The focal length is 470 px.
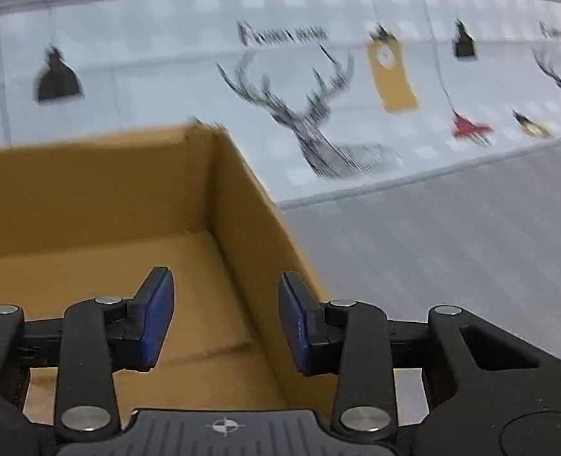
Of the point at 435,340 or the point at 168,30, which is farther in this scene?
the point at 168,30

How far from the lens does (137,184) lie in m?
0.360

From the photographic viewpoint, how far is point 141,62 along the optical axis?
522 millimetres

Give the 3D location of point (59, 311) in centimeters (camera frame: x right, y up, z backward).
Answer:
(-16.4, -6.6, -32.7)

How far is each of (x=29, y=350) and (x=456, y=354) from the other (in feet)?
0.265

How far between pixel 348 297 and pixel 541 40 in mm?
706

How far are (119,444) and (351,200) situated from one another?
47.4 cm

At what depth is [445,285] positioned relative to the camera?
1.357 feet

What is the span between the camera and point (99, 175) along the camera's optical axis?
34.4 cm

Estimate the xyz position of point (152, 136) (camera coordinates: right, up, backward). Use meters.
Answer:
(-0.096, 0.069, -0.344)

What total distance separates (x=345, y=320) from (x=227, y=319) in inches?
9.55

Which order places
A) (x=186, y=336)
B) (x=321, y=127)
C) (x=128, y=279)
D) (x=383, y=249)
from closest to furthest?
(x=186, y=336) < (x=128, y=279) < (x=383, y=249) < (x=321, y=127)

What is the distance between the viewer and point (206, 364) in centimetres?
30.3

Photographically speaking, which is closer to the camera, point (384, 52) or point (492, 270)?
point (492, 270)

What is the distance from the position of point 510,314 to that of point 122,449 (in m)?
0.406

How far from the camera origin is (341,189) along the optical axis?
52.8cm

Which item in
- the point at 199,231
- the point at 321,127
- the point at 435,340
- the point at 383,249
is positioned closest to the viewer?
the point at 435,340

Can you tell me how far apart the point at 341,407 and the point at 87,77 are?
1.746ft

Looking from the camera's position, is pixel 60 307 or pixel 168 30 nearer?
pixel 60 307

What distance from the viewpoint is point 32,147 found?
0.309 meters

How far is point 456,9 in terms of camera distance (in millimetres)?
679

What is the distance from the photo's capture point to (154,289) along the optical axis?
11.5 centimetres

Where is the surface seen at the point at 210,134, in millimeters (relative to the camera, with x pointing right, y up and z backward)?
(-53, 71, -355)
